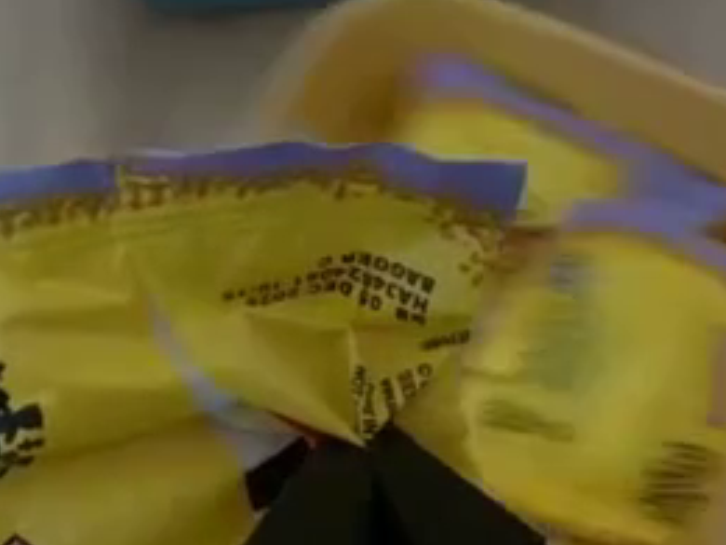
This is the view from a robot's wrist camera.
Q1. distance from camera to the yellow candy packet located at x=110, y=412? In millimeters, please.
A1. Its depth is about 96 mm.

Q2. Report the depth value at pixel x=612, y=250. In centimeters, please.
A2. The depth is 21 cm.

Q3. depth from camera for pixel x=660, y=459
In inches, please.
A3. Pixel x=660, y=459 sits about 9 in away.

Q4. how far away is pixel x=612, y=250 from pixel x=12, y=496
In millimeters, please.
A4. Straight line: 156 mm.

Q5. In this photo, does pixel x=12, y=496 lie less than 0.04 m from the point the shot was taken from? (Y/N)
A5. N

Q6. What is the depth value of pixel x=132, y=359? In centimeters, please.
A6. Pixel x=132, y=359 sits about 10 cm away.

